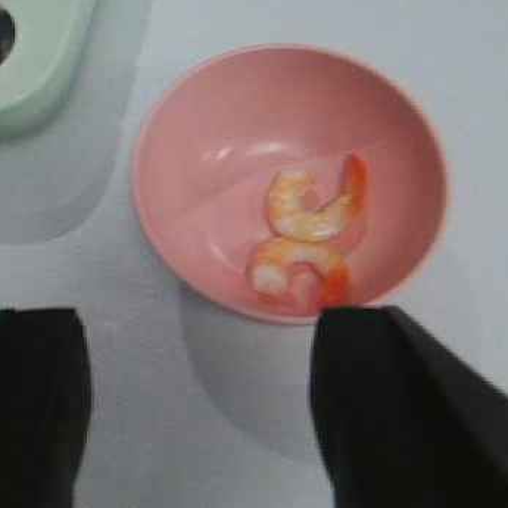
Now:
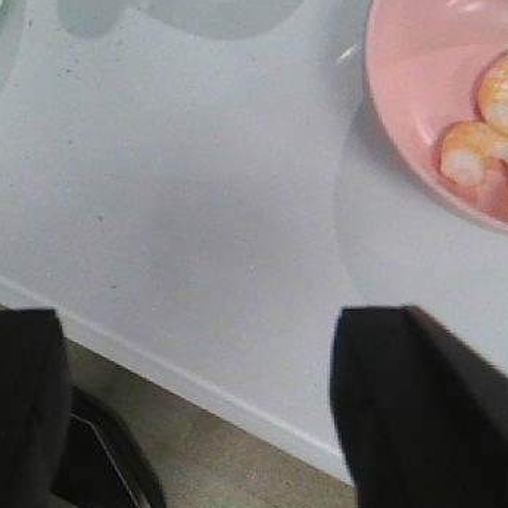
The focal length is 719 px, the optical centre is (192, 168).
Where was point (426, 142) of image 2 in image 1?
[237, 271]
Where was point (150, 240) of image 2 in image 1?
hidden
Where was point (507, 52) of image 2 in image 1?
[278, 173]
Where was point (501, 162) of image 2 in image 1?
[306, 264]
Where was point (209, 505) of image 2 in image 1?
out of view
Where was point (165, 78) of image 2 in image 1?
[5, 291]
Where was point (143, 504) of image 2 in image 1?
out of view
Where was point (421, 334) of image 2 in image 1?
on the gripper
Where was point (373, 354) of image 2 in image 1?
on the gripper
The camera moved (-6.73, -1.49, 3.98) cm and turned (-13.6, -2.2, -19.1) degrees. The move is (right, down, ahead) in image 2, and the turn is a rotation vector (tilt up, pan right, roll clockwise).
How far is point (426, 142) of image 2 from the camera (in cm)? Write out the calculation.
Match in image 1: (237, 271)
Lens distortion: small
Corrected for the turn = (237, 271) rotated by (13.6, 2.2, 19.1) degrees = (256, 116)
Parallax in x = 256 - 426 = -170 px
Pixels from centre = 256 - 192 = 64 px
Depth = (focal length * move right - pixels from centre * move ahead) / parallax = (719 * (-6.73) - 64 * 3.98) / (-170) = (-4838.87 - 254.72) / (-170) = -5093.59 / (-170) = 30.0 cm
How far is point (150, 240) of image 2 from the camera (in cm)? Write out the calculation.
Match in image 1: hidden, so can't triangulate
Depth by eye ≈ 30.4 cm
